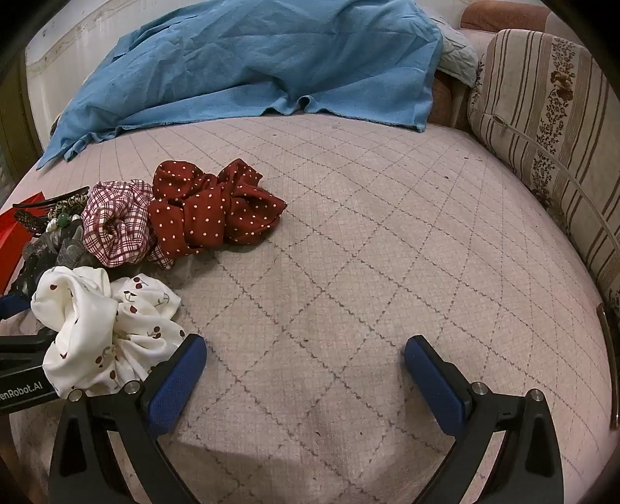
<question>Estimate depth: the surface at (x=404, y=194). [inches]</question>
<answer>Its depth is about 7.6 in.</answer>
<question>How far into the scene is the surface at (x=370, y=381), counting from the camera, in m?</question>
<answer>Roughly 0.097 m from the viewpoint.</answer>
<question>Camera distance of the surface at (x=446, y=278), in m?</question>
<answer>I'd say 0.135 m.</answer>
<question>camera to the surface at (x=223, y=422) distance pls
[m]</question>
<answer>The surface at (x=223, y=422) sits about 0.083 m away.</answer>
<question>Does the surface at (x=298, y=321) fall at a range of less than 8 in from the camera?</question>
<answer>yes</answer>
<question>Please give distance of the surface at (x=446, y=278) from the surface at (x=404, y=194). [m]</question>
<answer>Approximately 0.091 m.</answer>
